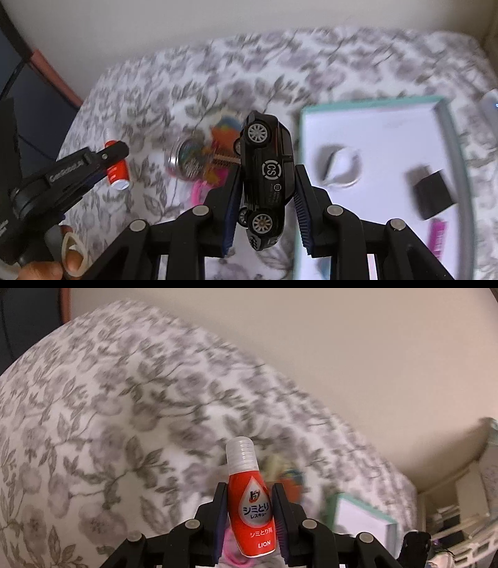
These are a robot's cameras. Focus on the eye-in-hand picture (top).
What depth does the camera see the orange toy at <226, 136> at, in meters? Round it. 0.29m.
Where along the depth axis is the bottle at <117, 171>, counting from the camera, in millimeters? 171mm.
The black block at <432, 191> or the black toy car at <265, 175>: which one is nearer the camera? The black toy car.
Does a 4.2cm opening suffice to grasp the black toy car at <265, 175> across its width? Yep.
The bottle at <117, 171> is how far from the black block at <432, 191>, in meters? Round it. 0.35m.
